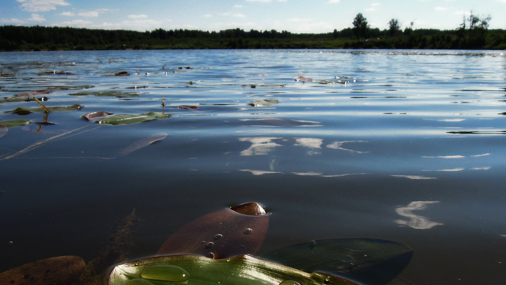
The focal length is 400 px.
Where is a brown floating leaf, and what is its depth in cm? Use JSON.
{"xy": [221, 232], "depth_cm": 14.5}
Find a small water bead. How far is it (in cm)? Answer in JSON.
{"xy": [165, 273], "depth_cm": 11.6}
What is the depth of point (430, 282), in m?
0.121
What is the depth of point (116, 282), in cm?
11.5
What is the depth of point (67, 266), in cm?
12.6
